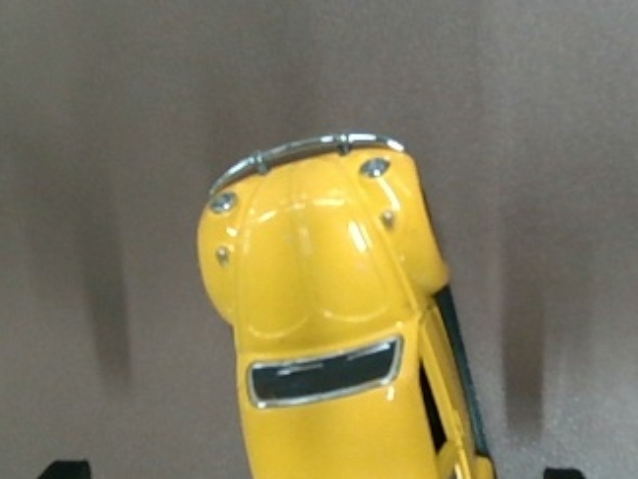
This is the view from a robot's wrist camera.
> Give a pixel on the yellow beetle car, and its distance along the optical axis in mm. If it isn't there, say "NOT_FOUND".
(355,401), 137mm
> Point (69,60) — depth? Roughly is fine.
174mm
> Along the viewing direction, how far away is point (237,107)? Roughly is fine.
169mm
